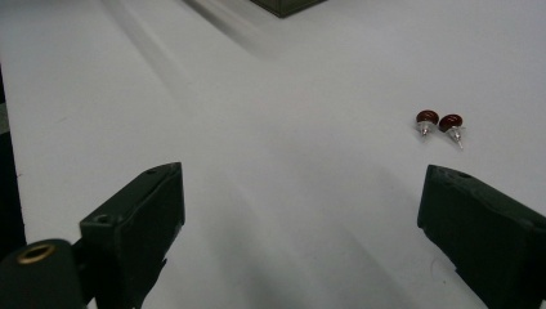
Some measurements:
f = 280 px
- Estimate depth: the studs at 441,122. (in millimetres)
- Approx. 155 millimetres.
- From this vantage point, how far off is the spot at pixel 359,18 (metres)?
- Approx. 0.241 metres.
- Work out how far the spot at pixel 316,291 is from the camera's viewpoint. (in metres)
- Approx. 0.113 metres.
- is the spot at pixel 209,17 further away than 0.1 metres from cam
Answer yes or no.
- Yes.
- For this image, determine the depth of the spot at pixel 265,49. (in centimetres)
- Approx. 22.2 centimetres.
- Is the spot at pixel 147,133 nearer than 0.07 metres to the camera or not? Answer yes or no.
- No.
